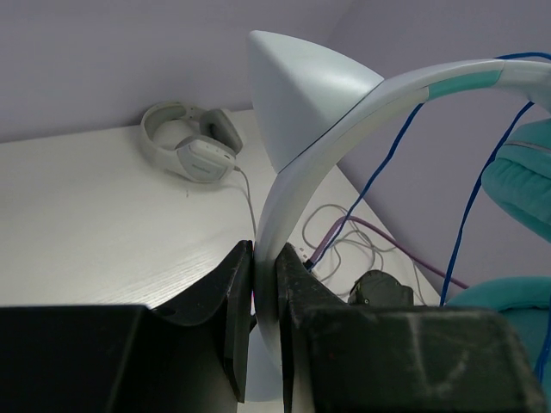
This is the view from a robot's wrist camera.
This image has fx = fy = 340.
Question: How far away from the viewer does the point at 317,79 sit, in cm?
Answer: 10.8 centimeters

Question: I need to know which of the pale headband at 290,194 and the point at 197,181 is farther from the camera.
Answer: The point at 197,181

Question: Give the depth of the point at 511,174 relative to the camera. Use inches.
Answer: 5.1 inches

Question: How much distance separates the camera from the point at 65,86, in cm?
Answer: 54.1 centimeters

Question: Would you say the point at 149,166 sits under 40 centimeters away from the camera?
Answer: Nope

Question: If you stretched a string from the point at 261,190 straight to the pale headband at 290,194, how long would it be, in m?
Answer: 0.644 meters

